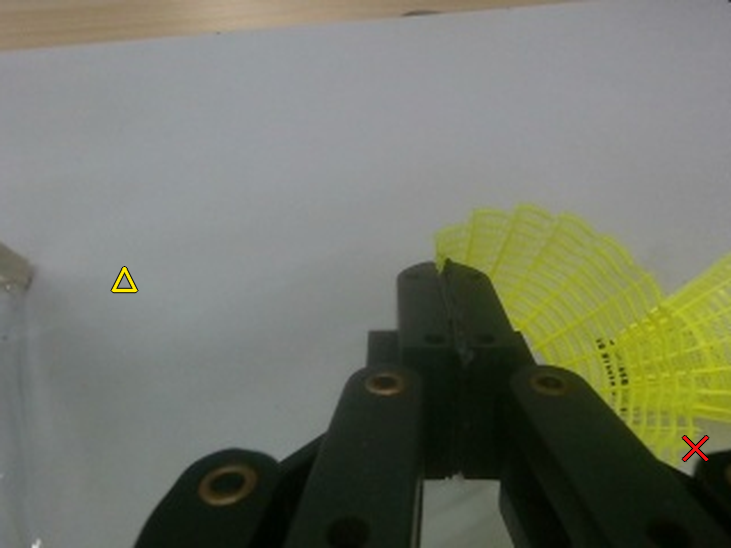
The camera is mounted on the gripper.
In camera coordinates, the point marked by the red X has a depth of 170 mm.
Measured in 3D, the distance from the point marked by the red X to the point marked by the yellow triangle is 220 mm.
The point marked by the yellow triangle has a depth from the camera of 194 mm.
